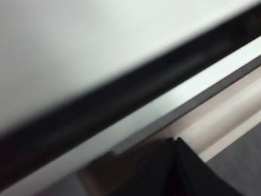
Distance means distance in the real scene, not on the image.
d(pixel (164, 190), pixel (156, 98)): 34 mm
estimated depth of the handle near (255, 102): 140 mm
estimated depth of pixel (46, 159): 117 mm
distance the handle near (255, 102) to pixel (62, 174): 85 mm
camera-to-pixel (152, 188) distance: 91 mm
